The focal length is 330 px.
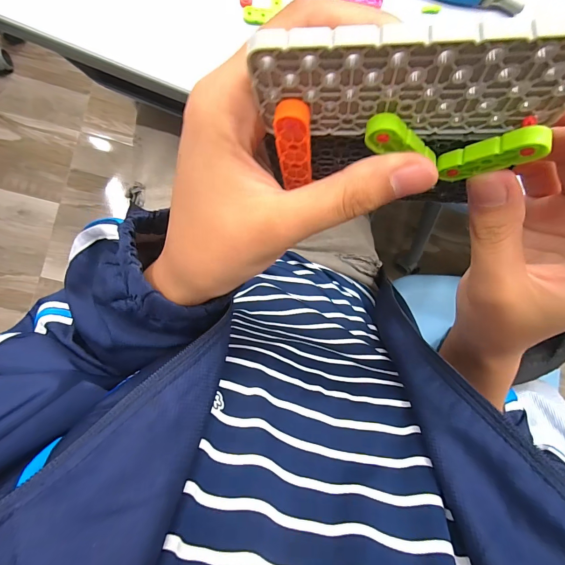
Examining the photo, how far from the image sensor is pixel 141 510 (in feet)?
0.410

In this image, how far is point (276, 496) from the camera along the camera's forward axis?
0.159 m

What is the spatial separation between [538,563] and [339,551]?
3.20 inches

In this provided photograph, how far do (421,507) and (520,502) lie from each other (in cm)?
4.3

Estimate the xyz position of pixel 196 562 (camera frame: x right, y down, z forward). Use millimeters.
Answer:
(-33, 108, 131)

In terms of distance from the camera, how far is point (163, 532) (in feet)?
0.426

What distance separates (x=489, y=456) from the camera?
0.162 m

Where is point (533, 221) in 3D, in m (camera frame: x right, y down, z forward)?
(0.129, -0.031, 0.167)

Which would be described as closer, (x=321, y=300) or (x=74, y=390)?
(x=74, y=390)

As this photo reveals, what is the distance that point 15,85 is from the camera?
2.811 feet

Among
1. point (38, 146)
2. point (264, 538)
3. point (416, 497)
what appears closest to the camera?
point (264, 538)

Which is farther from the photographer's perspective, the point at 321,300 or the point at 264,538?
the point at 321,300

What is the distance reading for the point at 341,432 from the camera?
19.4 cm

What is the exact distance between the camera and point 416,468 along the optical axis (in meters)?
0.178

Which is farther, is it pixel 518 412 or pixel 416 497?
pixel 518 412

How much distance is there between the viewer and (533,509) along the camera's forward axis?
148mm

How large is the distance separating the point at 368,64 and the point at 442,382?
175mm

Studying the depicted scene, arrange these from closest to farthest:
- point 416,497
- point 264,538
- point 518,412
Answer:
1. point 264,538
2. point 416,497
3. point 518,412

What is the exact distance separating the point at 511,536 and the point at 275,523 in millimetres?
103

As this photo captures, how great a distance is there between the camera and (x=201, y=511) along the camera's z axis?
142 millimetres

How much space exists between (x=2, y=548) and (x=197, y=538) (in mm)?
63

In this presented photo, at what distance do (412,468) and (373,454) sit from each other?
0.021 m

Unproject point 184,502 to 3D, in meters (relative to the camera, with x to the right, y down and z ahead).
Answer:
(-0.040, 0.091, 0.140)
